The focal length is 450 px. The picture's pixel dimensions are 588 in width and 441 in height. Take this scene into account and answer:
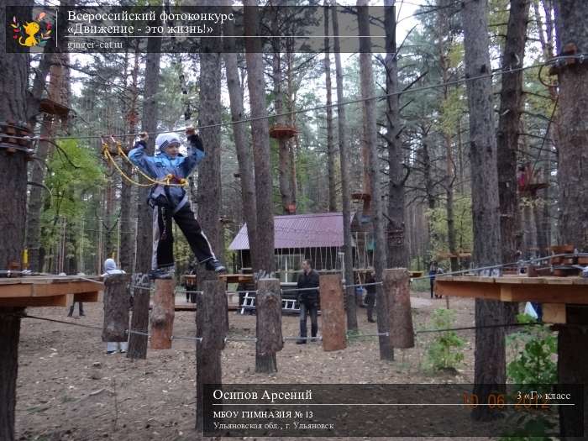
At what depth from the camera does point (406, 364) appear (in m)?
8.33

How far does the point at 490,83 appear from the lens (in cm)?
550

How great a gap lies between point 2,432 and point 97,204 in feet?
77.0

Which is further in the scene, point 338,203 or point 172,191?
point 338,203

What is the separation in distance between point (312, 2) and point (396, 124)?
965cm

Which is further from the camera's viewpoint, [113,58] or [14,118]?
[113,58]

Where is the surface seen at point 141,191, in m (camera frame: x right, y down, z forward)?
(-3.02, -0.58, 8.96)

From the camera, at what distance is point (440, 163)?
33.6 meters

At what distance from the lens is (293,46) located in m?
18.2

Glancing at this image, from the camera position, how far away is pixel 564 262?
3100mm

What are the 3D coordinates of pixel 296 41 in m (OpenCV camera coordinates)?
(0.08, -7.16, 18.12)

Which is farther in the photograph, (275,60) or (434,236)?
(434,236)

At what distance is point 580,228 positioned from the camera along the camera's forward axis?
3660mm

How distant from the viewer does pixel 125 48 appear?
11367mm

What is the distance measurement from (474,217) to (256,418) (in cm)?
366

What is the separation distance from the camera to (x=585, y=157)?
3705mm

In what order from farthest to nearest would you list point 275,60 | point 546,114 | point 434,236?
1. point 434,236
2. point 275,60
3. point 546,114

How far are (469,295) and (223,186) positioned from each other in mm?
23721

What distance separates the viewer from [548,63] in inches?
145

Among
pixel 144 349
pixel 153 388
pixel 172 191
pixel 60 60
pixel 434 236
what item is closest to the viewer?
pixel 172 191

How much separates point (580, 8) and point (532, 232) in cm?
2133

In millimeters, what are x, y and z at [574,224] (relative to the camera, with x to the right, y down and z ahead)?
(2285, 34, 3695)

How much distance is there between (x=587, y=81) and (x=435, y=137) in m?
24.0
